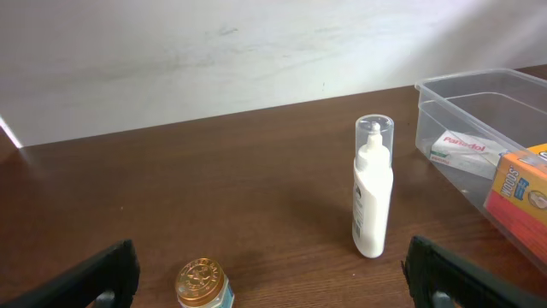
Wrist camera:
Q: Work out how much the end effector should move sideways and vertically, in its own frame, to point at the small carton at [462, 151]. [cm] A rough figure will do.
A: right 22 cm, down 6 cm
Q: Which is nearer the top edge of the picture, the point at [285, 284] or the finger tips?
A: the finger tips
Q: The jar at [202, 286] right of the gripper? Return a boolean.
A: false
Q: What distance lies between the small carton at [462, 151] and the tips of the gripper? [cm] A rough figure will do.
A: 31 cm
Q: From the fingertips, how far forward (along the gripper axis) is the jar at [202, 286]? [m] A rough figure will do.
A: 0.08 m
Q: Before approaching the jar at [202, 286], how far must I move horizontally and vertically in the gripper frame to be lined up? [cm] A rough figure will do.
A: left 6 cm, down 12 cm
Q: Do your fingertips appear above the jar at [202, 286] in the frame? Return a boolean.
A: true
